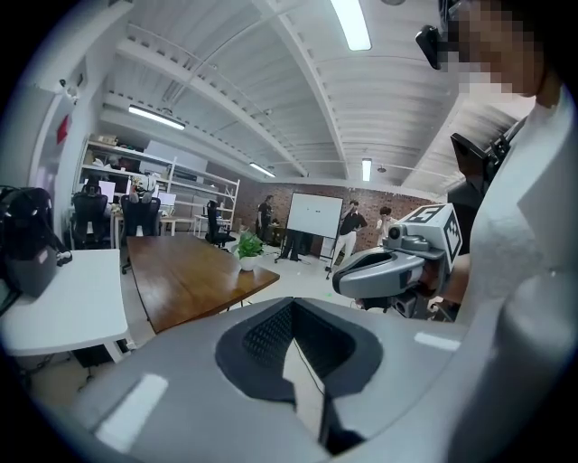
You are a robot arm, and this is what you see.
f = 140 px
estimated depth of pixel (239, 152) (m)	3.8
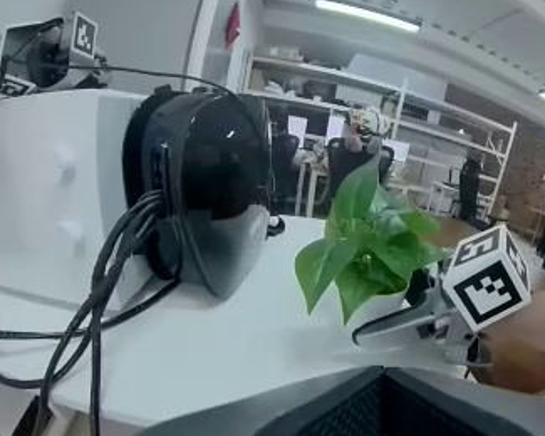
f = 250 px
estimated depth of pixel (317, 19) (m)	3.1
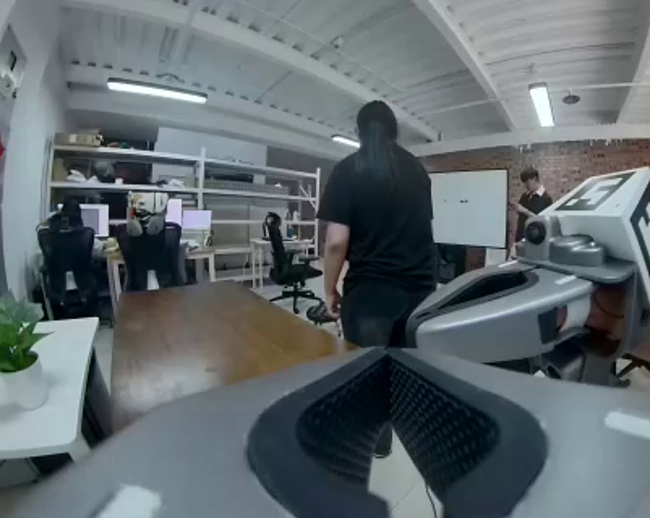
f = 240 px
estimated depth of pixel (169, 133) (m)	3.6
